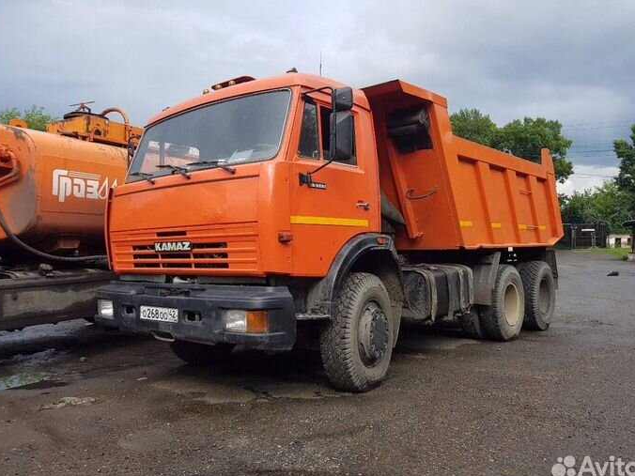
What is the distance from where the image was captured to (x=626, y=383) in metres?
5.06

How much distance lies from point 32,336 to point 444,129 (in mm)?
6361

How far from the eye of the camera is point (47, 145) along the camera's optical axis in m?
5.82

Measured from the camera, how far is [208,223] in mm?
4196

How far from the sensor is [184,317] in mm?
4191

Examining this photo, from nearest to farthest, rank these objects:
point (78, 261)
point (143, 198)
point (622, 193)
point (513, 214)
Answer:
1. point (143, 198)
2. point (78, 261)
3. point (513, 214)
4. point (622, 193)

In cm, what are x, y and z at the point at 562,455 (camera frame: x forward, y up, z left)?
(338, -137, -154)

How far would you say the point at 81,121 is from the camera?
23.1ft

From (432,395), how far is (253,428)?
5.52 ft

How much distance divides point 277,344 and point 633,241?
33076 millimetres

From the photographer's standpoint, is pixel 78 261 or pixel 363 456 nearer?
pixel 363 456

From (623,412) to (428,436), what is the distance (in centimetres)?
171

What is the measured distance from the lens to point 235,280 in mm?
4229

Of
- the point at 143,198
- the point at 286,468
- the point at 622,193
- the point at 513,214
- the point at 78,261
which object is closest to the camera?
the point at 286,468

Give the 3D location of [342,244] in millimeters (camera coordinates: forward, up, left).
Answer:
(4600, -56, -214)

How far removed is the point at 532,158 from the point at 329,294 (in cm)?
3626

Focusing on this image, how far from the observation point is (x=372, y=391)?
4.75 meters

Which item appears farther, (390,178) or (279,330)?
(390,178)

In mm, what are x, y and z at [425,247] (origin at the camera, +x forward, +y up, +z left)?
(6582, -115, -1321)

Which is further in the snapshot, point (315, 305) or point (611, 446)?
point (315, 305)

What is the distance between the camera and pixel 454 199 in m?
6.26

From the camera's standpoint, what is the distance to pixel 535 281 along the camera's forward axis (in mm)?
8390

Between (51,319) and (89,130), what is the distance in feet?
8.65
